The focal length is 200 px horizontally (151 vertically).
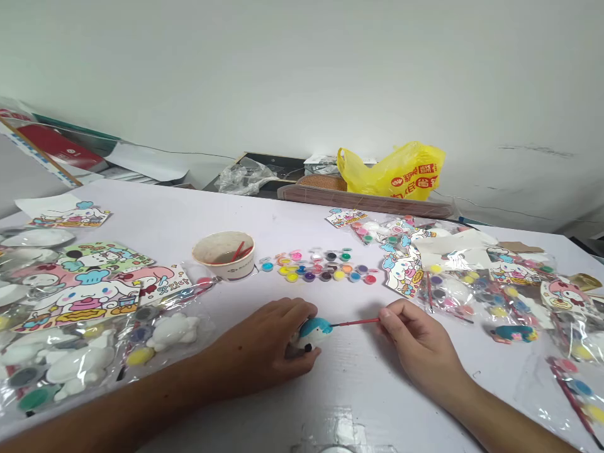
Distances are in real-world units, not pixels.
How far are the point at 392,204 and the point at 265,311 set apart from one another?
375mm

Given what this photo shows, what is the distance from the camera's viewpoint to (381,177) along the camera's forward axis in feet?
1.757

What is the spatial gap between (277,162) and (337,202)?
561 mm

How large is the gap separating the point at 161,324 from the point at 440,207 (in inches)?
21.35

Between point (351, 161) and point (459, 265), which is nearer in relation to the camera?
point (459, 265)

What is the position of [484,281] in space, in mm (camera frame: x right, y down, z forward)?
(311, 124, 302)

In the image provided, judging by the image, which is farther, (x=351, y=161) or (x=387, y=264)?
(x=351, y=161)

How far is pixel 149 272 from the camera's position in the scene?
0.954ft

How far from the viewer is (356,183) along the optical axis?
565 mm

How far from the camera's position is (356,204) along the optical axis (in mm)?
469

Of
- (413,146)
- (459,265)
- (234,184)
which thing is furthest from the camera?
(234,184)

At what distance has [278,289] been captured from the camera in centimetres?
30.3

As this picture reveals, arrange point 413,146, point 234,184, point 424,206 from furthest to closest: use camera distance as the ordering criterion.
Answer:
point 234,184 > point 413,146 > point 424,206

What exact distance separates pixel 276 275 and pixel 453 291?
0.915 feet

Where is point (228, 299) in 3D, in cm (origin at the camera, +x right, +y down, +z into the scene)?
(-9.9, 13.2, 28.9)

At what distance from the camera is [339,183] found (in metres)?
0.687

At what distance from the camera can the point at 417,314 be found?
207 millimetres

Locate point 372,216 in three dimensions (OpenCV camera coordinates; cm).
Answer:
(17.2, -3.4, 45.9)

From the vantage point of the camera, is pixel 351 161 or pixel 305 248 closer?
pixel 305 248

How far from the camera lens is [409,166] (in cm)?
53.0

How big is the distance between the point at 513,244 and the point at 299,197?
496mm

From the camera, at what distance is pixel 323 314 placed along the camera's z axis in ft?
0.899

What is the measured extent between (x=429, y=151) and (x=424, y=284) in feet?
1.553
